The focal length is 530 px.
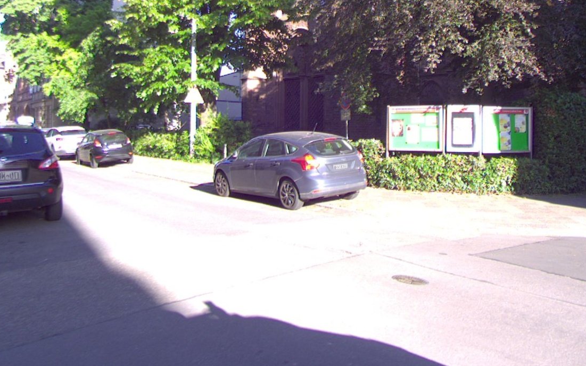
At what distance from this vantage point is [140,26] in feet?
76.8

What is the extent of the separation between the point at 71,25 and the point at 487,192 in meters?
31.0

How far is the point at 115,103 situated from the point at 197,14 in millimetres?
15888

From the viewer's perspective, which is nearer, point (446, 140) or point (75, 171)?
point (446, 140)

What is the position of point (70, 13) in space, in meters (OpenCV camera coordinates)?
(-16.01, -11.74, 36.84)

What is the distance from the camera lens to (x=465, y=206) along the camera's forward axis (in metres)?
10.5

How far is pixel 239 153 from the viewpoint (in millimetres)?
12194

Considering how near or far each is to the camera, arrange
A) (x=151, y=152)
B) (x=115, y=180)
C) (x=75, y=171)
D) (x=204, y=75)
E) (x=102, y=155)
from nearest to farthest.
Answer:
(x=115, y=180) → (x=75, y=171) → (x=102, y=155) → (x=204, y=75) → (x=151, y=152)

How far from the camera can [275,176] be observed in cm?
1087

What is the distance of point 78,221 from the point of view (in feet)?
28.4

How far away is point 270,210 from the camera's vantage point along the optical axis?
32.5 feet

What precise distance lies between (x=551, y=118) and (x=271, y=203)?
22.6 ft

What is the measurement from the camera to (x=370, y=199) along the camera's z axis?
1111 centimetres

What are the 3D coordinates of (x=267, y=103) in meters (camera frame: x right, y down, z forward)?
(-1.89, -5.73, 39.14)

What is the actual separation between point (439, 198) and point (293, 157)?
335cm

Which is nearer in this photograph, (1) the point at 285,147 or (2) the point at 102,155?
(1) the point at 285,147

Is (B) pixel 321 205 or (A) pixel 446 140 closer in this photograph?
(B) pixel 321 205

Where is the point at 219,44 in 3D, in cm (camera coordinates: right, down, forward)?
(-303, -547, 2134)

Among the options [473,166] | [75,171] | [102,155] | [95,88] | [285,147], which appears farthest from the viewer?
[95,88]

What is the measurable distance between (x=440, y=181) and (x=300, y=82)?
83.9ft

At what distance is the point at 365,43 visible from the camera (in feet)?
53.1

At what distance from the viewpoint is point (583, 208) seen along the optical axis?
10.3m

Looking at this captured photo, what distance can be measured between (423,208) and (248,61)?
1713cm
